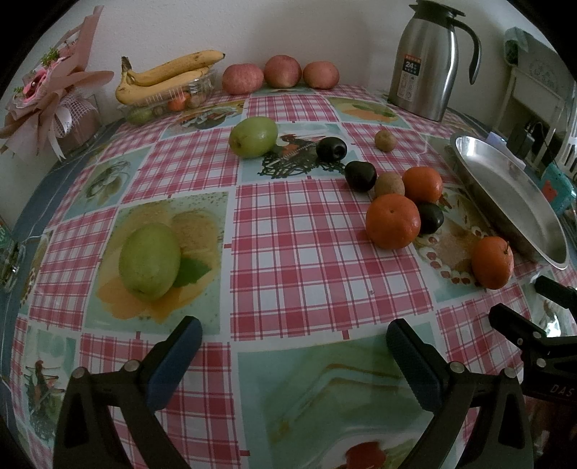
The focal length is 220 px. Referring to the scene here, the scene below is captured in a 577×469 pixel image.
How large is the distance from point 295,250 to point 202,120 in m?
0.253

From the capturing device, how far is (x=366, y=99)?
1.071ft

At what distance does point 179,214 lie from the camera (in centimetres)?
15.7

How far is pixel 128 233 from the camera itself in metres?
0.147

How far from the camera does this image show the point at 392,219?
4.76 inches

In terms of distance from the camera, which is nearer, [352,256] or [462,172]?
[352,256]

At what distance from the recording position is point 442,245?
0.144 m

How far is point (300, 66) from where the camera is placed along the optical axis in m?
0.330

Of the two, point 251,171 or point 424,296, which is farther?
point 251,171

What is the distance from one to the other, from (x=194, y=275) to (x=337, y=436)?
0.400 ft

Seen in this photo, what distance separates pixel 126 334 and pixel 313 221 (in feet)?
0.485

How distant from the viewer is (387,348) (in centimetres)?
10.4

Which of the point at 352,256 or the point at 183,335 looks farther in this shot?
the point at 352,256

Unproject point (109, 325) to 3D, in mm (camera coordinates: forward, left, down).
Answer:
(104, 122, 48)

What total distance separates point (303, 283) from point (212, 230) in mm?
74

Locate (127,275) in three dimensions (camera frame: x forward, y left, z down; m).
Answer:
(0.097, 0.091, 0.012)

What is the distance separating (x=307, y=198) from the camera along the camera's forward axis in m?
0.165
